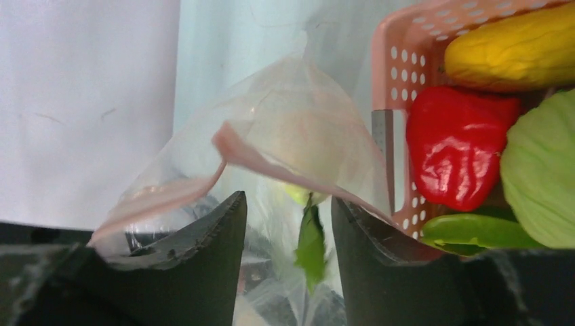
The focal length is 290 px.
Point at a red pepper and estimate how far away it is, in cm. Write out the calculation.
Pixel: (462, 119)
Endpoints: (435, 203), (471, 91)
Span in pixels = sqrt((471 - 435)^2 + (203 - 91)^2) = 118 px
Physical span: about 8.3 cm
Distance from the camera = focal length * physical span / span in pixels = 290 * 8.3 / 118 = 20.4 cm
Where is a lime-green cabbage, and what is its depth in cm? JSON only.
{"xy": [538, 157], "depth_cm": 14.5}
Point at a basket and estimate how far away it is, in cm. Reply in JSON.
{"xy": [415, 32], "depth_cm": 20.9}
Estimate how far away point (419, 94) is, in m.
0.212
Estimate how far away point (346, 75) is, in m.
0.323
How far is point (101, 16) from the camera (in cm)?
52.1
